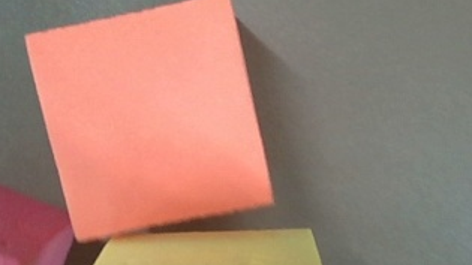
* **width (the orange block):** 6 cm
